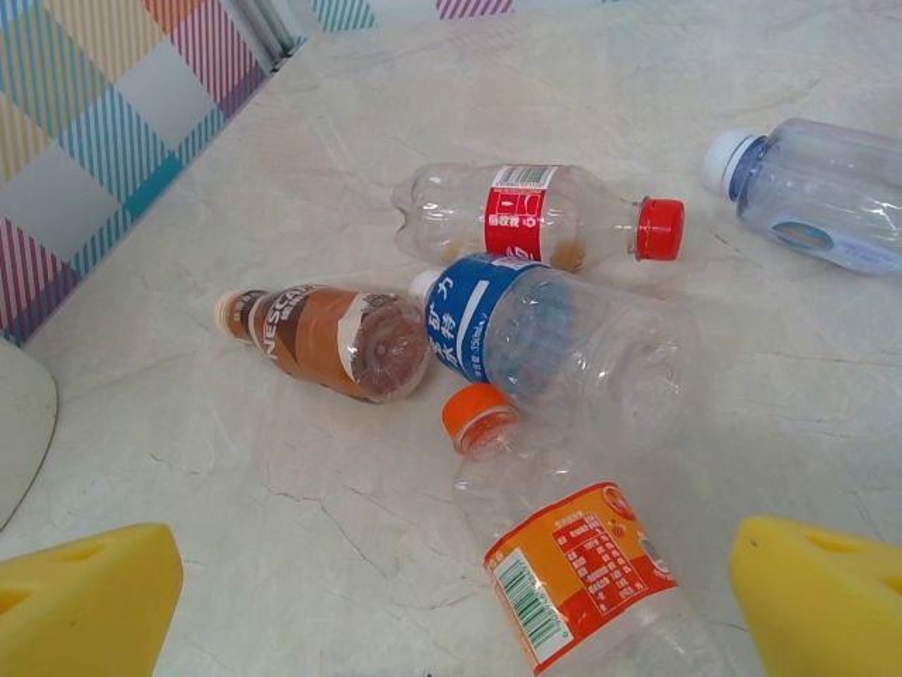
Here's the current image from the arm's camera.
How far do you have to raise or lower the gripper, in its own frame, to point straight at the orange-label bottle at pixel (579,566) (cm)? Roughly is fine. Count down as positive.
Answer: 7
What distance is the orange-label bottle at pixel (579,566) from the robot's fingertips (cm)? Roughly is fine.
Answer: 10
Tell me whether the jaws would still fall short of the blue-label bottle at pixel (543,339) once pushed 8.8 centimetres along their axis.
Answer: yes
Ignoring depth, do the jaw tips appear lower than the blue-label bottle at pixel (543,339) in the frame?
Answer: yes
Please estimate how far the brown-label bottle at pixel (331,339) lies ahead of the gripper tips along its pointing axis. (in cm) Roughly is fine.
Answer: 17
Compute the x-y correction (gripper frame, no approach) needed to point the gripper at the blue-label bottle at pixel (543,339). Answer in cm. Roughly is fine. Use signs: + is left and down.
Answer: [-4, 3]
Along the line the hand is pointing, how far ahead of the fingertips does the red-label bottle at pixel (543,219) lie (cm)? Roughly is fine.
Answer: 21
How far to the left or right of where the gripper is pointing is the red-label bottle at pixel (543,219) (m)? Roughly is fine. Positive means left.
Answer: -0.05
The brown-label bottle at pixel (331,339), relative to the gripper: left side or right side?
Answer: left
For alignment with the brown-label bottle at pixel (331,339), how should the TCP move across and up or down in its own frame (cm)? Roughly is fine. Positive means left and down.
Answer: [6, 5]
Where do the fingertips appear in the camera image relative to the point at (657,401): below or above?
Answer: below
